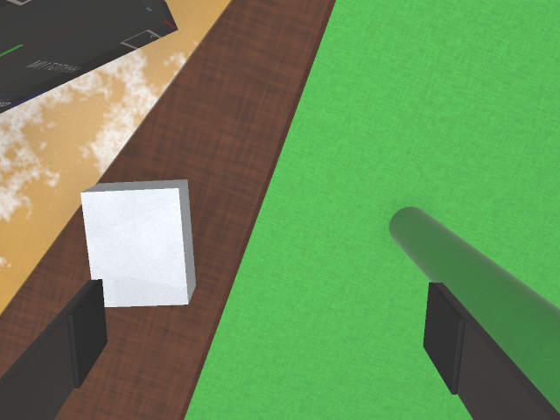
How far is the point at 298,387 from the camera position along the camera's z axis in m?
1.180

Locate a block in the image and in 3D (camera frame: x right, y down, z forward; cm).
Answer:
(140, 241), at (-4.7, 1.1, 16.3)

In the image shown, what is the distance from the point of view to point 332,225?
1.095 m

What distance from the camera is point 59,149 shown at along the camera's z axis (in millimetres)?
171

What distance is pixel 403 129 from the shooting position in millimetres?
1054

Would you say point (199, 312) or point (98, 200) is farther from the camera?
point (199, 312)

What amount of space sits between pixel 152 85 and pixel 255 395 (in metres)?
1.125

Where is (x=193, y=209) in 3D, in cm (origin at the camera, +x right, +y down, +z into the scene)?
(-3.2, 0.0, 18.0)

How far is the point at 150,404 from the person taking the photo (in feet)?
0.646

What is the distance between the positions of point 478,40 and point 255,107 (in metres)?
0.986

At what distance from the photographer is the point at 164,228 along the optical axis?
0.162 m

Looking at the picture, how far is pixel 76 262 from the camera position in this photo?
0.183 metres

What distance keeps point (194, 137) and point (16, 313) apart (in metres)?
0.099

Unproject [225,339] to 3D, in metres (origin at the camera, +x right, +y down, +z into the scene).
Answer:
(-0.128, 0.303, 1.150)

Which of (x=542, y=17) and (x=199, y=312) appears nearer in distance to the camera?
(x=199, y=312)

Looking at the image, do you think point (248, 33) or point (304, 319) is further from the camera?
point (304, 319)

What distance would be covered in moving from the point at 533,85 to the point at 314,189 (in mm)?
488

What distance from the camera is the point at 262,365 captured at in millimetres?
1166
